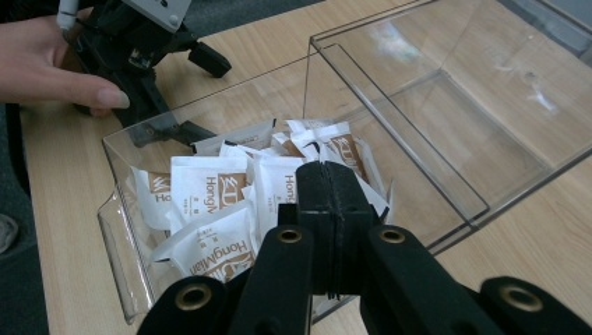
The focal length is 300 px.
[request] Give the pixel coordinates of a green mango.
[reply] The camera can't see the green mango from here.
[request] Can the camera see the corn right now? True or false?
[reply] false
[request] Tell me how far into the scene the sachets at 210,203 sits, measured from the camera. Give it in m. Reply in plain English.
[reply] The sachets at 210,203 sits about 0.192m away.
